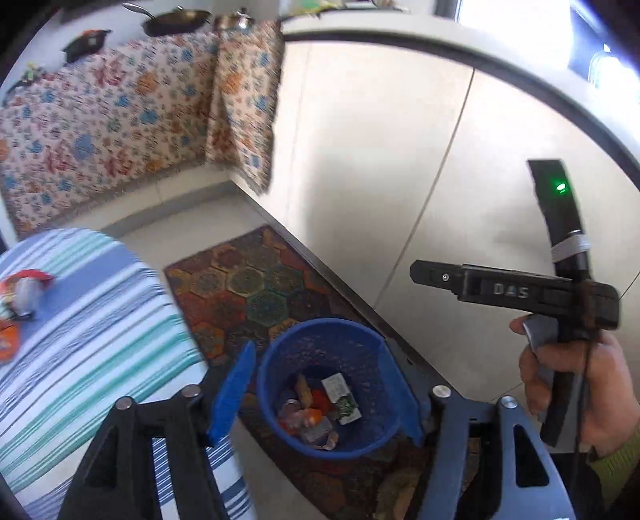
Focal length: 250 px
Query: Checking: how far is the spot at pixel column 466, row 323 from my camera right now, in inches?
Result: 17.4 in
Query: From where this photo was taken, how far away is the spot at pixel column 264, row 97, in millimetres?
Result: 575 mm
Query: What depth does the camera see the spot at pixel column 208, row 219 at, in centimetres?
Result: 97.6 cm
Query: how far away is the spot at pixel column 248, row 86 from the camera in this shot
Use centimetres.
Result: 58.0 cm
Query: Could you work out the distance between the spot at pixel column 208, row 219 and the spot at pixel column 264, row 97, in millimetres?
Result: 582 mm
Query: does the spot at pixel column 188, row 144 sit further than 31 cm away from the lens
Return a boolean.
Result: True
